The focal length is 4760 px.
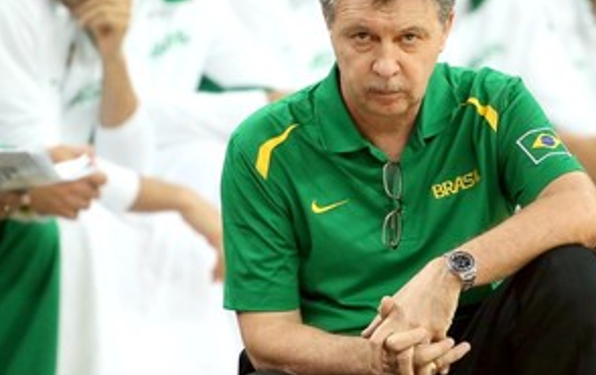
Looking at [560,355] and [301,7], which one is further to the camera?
[301,7]

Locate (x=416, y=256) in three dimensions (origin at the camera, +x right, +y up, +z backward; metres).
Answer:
(0.22, -0.13, -8.75)

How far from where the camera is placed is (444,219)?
879 cm

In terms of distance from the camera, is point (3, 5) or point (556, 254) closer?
point (556, 254)

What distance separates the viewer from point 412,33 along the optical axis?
8.48m

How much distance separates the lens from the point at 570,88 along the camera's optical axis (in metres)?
14.0

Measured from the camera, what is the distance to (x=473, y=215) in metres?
8.84

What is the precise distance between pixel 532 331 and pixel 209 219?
414 cm

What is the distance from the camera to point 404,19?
843 cm

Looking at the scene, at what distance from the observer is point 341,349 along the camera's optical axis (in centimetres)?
832

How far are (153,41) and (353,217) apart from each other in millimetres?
4724

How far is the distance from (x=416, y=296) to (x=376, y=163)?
2.03 ft

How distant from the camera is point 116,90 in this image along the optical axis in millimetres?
12384

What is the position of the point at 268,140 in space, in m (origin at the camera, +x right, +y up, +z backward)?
(-0.05, 0.09, -8.71)

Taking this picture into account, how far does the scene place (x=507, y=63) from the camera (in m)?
14.1

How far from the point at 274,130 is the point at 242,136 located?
64 mm

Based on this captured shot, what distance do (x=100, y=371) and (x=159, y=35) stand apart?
173 cm

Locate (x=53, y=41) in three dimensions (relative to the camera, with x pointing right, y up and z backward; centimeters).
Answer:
(-64, 38, -1253)

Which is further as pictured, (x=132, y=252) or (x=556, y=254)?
(x=132, y=252)

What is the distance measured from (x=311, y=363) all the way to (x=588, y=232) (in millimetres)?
566

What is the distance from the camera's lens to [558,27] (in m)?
14.3

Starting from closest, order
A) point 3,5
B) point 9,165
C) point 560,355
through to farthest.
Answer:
point 560,355 → point 9,165 → point 3,5

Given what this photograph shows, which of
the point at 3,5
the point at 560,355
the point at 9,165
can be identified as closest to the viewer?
the point at 560,355
